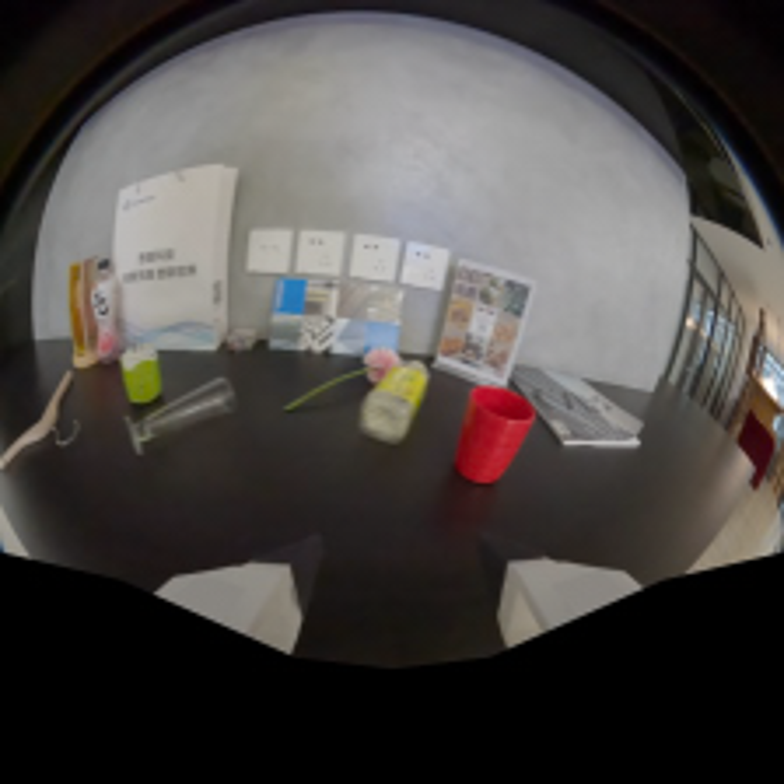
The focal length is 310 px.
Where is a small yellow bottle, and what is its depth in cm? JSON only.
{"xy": [386, 411], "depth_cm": 34.4}
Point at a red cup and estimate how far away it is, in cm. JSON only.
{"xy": [495, 421], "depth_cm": 27.8}
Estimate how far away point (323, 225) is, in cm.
49.5
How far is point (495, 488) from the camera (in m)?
0.316
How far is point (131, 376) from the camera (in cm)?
29.4
